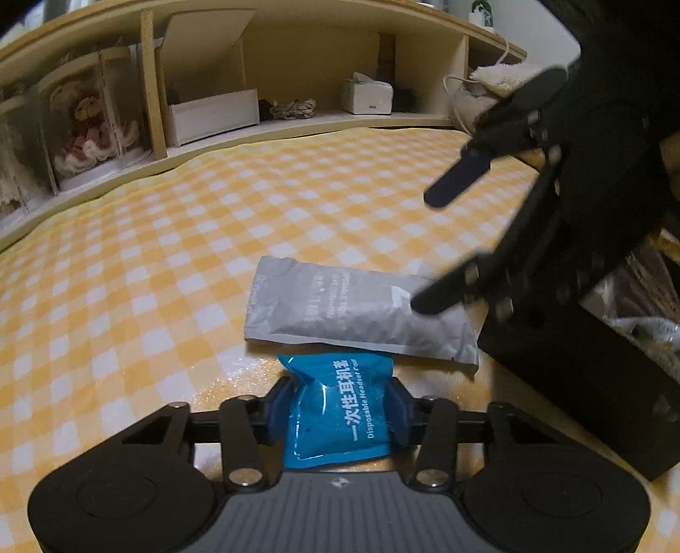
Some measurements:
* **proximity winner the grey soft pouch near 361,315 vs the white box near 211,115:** The grey soft pouch
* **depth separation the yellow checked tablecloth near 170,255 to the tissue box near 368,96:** 0.339 m
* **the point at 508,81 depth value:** 0.491 m
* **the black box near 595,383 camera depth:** 0.134 m
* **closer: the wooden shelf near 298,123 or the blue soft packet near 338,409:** The blue soft packet
